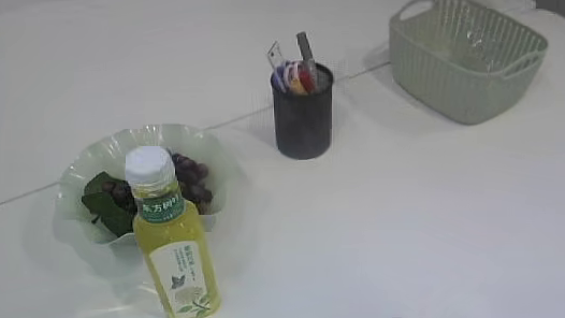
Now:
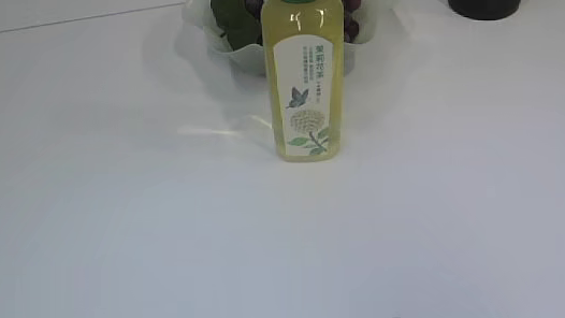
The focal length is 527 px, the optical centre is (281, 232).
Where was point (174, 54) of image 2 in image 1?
[54, 239]
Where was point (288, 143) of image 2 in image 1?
[176, 312]
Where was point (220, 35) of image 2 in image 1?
[94, 221]
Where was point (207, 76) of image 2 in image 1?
[90, 256]
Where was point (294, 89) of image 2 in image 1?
[173, 277]
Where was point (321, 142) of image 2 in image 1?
[204, 305]
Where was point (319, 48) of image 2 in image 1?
[187, 248]
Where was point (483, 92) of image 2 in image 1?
[320, 225]
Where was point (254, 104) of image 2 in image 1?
[138, 275]
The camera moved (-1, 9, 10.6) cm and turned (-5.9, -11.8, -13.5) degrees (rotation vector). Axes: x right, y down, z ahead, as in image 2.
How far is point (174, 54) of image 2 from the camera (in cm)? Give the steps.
Match in image 1: (54, 239)
Lens distortion: small
Without the rotation = (54, 239) rotated by (5.9, 11.8, 13.5) degrees = (182, 148)
Shift in y = 148 − 54 = 94 px
Pixels from centre = 148 − 232 = -84 px
Depth = (focal length × move down − pixels from centre × move ahead) ÷ shift = (527 × 9 − (-84) × 10.6) ÷ 94 = (4743 − (-890.4)) ÷ 94 = 5633.4 ÷ 94 = 59.9 cm
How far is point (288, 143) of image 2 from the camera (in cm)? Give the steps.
Match in image 1: (176, 312)
Lens distortion: small
Without the rotation = (176, 312) rotated by (5.9, 11.8, 13.5) degrees = (276, 243)
Shift in y = 243 − 143 = 100 px
Pixels from centre = 243 − 232 = 11 px
Depth = (focal length × move down − pixels from centre × move ahead) ÷ shift = (527 × 9 − 11 × 10.6) ÷ 100 = (4743 − 116.6) ÷ 100 = 4626.4 ÷ 100 = 46.3 cm
